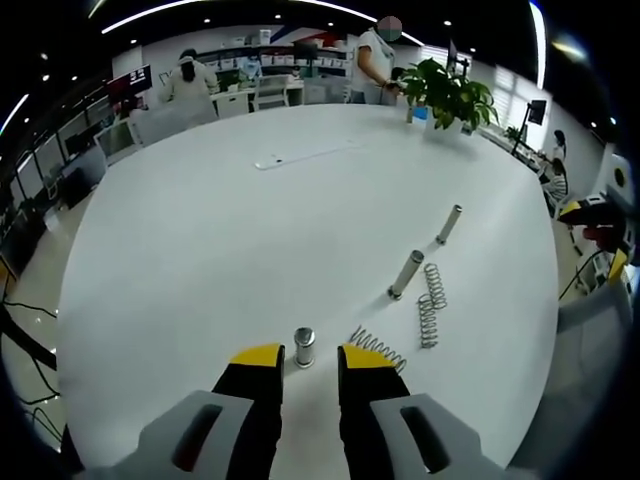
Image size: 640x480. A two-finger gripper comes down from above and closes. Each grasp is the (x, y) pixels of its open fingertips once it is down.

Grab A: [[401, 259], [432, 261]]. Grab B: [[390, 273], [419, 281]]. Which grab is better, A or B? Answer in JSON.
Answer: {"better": "B", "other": "slips"}

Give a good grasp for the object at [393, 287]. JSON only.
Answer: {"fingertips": [[397, 265], [413, 292]]}

